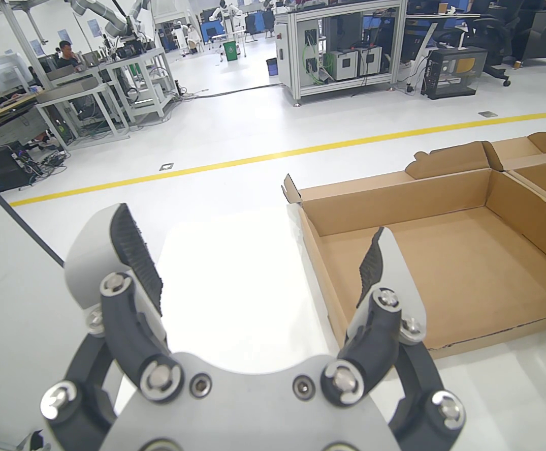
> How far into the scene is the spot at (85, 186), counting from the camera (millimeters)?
2158
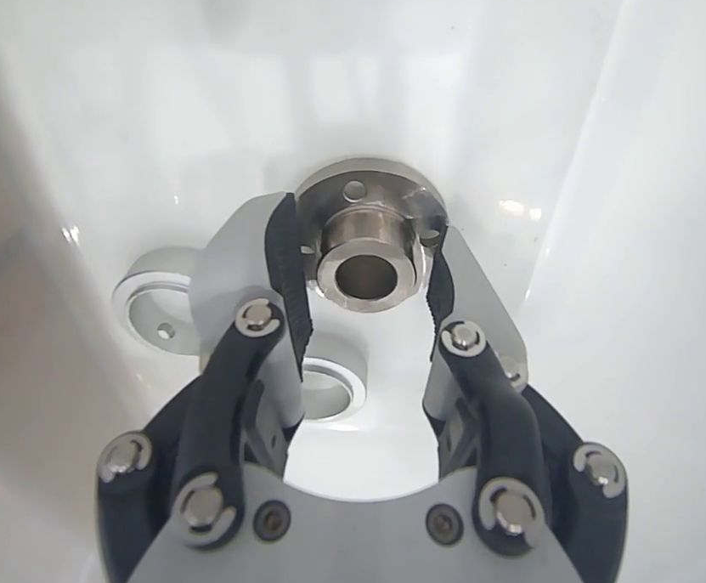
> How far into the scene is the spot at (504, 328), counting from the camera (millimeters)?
96
